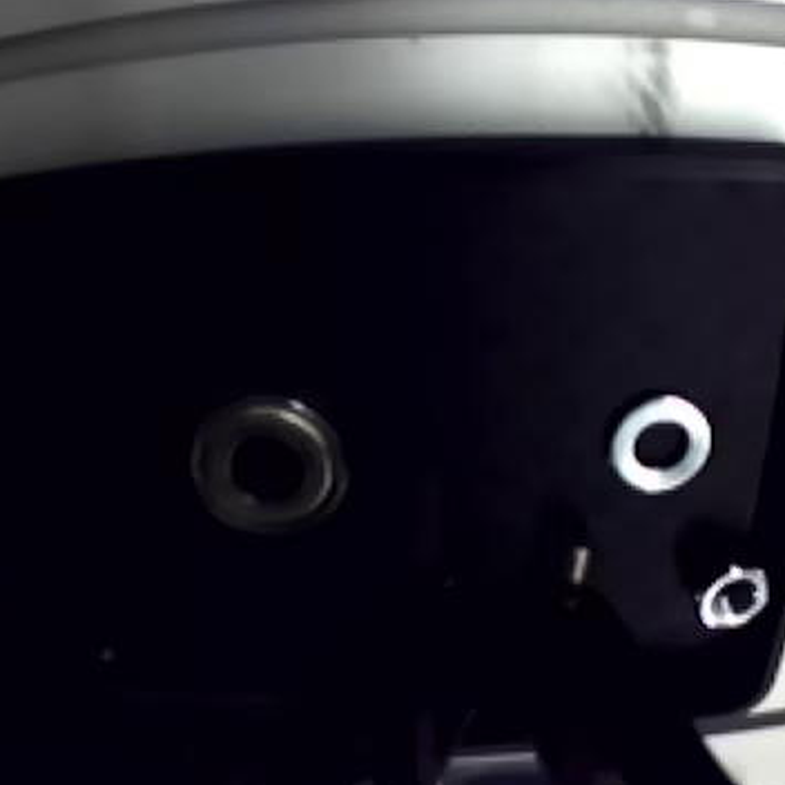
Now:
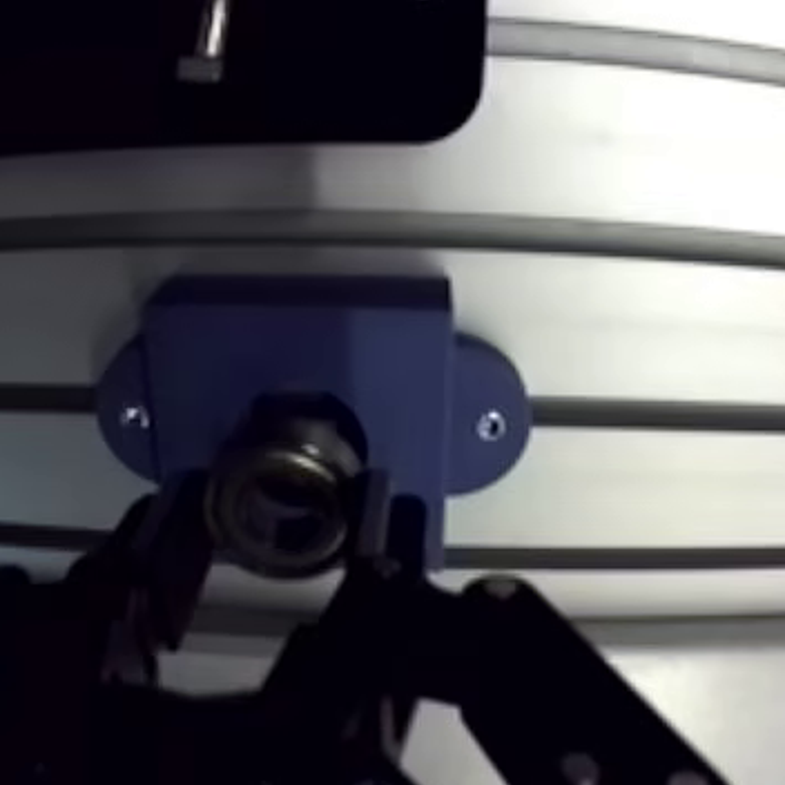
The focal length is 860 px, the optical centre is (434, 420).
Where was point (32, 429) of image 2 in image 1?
out of view
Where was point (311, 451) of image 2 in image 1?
out of view
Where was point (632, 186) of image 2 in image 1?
out of view
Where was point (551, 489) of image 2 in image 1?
out of view
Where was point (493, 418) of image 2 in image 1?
out of view
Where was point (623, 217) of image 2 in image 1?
out of view
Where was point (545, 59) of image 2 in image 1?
out of view
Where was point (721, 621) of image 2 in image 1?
out of view
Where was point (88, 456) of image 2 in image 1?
out of view
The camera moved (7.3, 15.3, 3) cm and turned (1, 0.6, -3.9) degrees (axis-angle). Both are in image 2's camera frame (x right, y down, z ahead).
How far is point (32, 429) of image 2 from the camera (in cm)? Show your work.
Same point in image 1: out of view, so can't triangulate
Depth by eye ≈ 23.6 cm
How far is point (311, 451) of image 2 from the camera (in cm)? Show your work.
Same point in image 1: out of view, so can't triangulate
Depth by eye ≈ 17.1 cm
